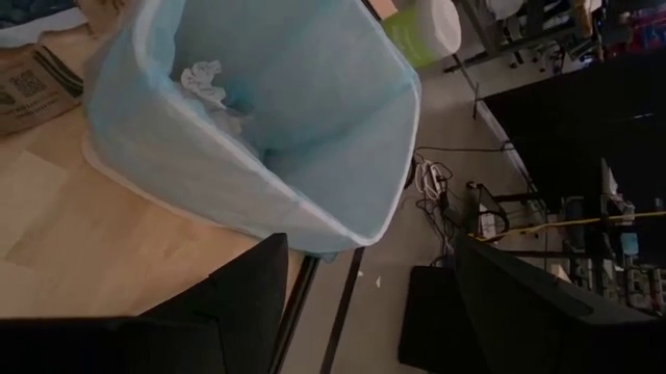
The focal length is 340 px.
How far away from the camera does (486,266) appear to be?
8.4cm

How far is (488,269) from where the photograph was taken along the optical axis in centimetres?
8.3

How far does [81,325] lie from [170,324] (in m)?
0.012

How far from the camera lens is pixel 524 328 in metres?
0.070

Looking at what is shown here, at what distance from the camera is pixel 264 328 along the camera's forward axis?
8.2 centimetres

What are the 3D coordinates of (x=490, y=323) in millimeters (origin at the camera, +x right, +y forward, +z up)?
(39, 83, -33)

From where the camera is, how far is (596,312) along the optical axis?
0.058 m

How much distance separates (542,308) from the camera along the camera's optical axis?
0.211 ft

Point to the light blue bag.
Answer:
(260, 114)

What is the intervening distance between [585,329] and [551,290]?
1.2cm

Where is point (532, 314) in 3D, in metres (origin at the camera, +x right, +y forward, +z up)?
(0.040, 0.067, -0.025)

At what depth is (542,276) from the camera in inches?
2.84

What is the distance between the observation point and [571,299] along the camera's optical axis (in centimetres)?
6.2

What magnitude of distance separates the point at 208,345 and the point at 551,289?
6.5cm
